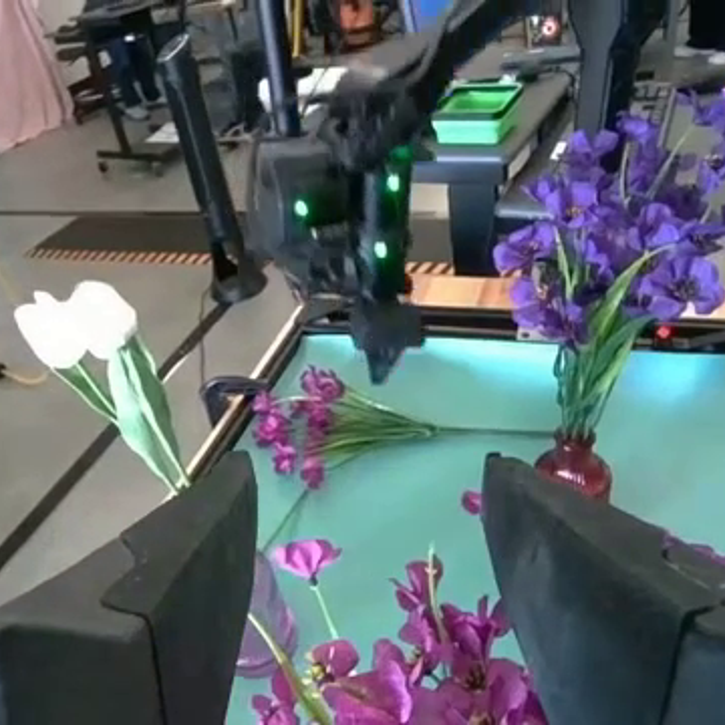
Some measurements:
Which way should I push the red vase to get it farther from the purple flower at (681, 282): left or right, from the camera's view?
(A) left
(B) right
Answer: A
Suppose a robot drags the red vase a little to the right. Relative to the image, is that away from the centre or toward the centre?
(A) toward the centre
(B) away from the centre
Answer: B
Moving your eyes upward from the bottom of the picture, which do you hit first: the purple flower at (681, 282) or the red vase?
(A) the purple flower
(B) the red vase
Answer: B
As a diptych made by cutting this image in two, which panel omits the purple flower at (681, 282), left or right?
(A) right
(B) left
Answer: B
